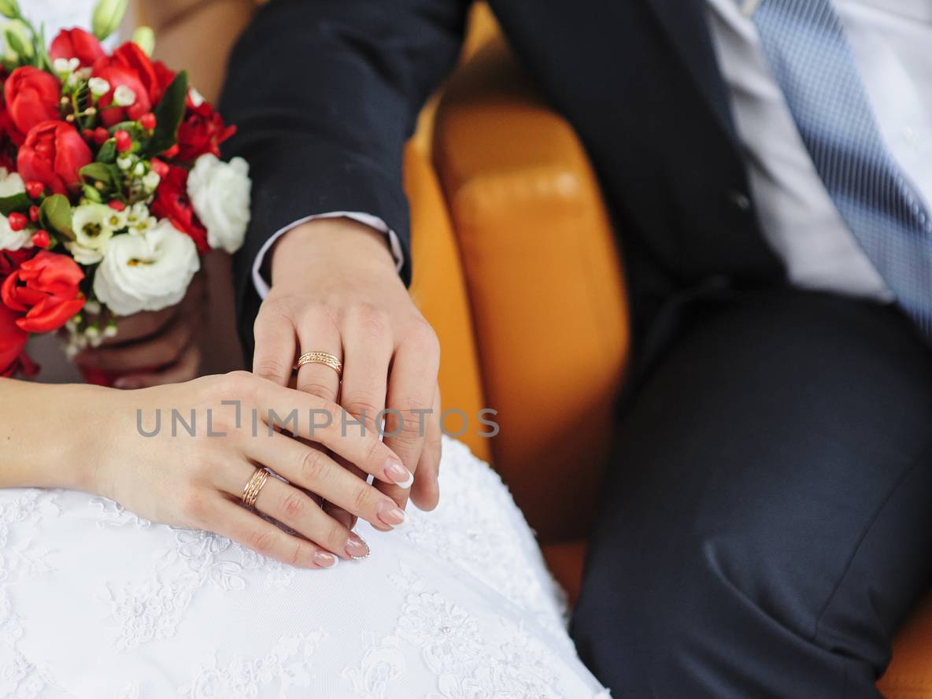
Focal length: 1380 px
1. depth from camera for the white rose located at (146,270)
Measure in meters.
Depth: 0.733 m.
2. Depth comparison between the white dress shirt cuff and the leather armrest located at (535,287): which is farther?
That would be the leather armrest.
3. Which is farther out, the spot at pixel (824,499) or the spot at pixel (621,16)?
the spot at pixel (621,16)
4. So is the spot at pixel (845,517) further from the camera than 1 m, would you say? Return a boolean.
False
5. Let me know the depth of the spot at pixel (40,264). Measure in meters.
0.711 m, roughly.
